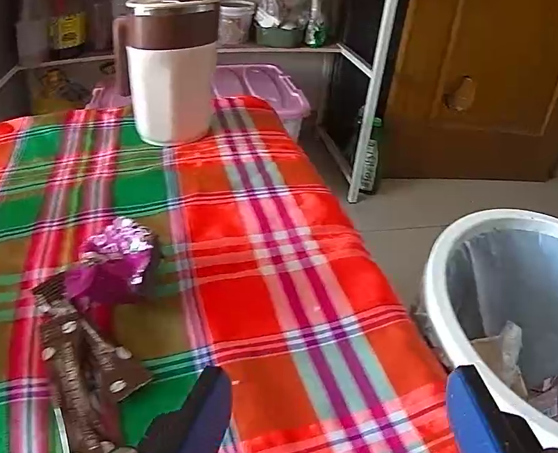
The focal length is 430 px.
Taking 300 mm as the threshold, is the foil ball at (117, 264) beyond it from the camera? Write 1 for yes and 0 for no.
0
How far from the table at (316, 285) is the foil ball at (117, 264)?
118 mm
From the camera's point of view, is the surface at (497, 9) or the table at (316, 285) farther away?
the surface at (497, 9)
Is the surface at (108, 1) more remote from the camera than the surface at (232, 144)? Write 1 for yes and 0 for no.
1
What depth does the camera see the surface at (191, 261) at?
266 mm
